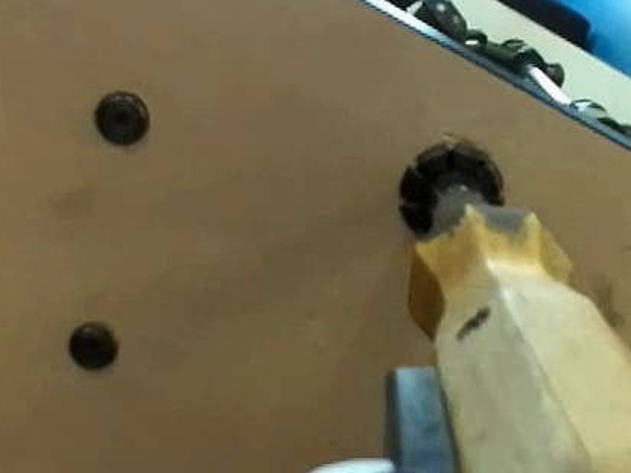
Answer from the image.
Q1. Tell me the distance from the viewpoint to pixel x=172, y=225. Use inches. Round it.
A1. Its depth is about 12 in.

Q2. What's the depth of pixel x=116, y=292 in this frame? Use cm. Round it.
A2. Its depth is about 31 cm.

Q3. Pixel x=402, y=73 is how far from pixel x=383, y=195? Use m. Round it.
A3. Around 0.03 m.

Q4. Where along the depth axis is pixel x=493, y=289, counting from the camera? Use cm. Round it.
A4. Approximately 19 cm.

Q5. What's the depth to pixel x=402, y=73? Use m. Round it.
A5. Looks like 0.29 m.

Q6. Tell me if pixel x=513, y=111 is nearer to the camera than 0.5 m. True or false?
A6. true

